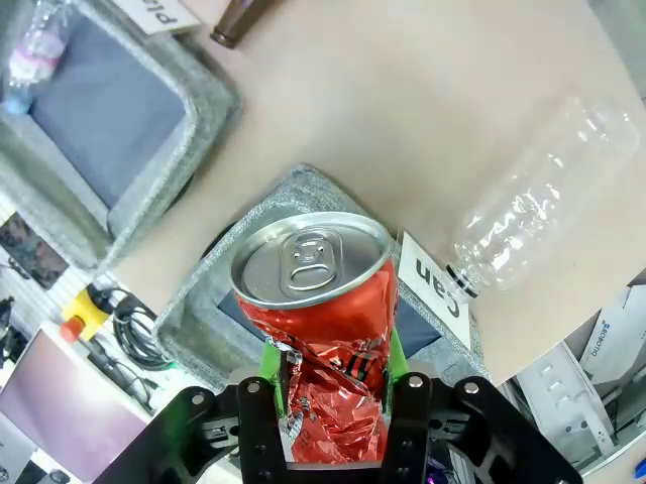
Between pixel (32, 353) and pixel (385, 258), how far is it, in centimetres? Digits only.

87.7

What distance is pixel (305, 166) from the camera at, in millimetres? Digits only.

333

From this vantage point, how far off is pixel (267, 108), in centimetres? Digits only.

31.5

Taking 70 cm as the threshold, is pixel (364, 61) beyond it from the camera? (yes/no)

No.

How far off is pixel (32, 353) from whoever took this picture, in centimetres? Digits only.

62.1

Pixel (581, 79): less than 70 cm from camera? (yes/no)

Yes.

